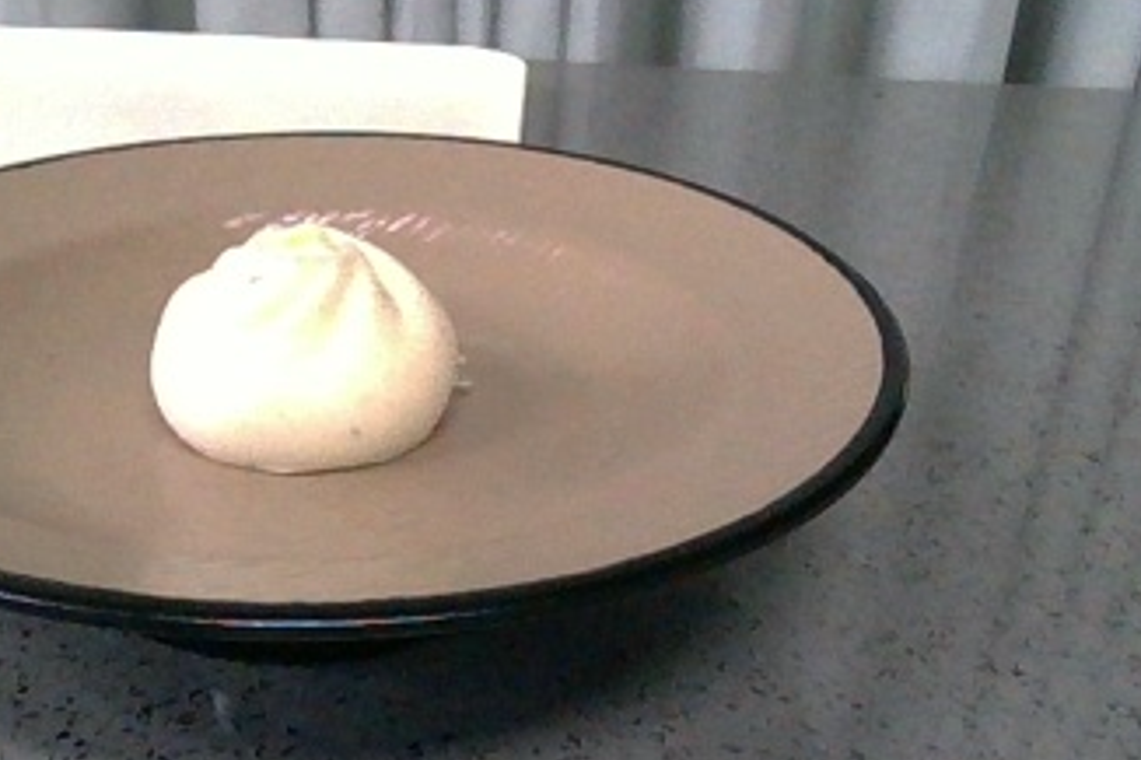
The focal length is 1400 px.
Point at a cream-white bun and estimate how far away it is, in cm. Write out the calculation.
Position in the image: (306, 358)
Edge pixels: (155, 348), (456, 348)
Apparent size = 456 - 155 = 301 px
True size ≈ 5.7 cm
Depth = focal length · true size / apparent size = 1400 · 5.7 / 301 = 26.5 cm
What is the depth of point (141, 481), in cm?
27.1
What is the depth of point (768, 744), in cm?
23.2
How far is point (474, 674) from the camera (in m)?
0.246
